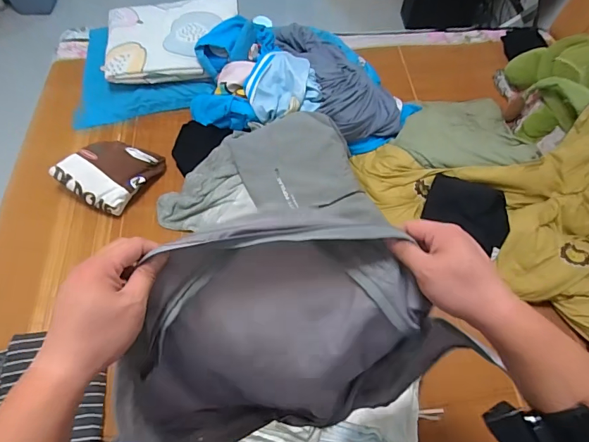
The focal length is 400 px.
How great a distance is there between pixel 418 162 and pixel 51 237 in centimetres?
113.0

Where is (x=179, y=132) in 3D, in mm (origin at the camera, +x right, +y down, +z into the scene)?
(-401, -308, 1406)

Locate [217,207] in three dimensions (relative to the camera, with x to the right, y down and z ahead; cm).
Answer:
(-23.4, -4.0, 122.8)

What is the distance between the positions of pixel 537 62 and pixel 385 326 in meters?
1.457

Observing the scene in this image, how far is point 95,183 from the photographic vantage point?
1202 mm

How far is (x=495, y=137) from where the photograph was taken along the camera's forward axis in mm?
1246

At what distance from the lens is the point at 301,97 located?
1268 mm

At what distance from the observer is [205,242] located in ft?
1.336

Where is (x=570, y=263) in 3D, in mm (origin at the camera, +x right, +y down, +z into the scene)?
(752, 116, 1101)

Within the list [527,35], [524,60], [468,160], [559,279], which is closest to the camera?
[559,279]

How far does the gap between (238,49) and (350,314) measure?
1.164m

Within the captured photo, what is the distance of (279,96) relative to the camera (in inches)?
51.07

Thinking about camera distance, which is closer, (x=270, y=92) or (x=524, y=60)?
(x=270, y=92)

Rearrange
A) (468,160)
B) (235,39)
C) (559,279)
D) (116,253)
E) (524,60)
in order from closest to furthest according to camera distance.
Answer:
(116,253), (559,279), (468,160), (235,39), (524,60)

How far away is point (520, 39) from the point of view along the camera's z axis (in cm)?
172.4

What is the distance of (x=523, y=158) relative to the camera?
47.95 inches

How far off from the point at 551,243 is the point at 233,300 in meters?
1.036

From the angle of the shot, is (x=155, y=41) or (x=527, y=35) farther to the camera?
(x=527, y=35)

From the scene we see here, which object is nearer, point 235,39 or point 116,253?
point 116,253

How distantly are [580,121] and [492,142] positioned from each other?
298 mm

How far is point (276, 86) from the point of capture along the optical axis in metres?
1.295

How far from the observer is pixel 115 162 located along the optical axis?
124.2 cm

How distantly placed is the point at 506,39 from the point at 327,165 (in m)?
1.168
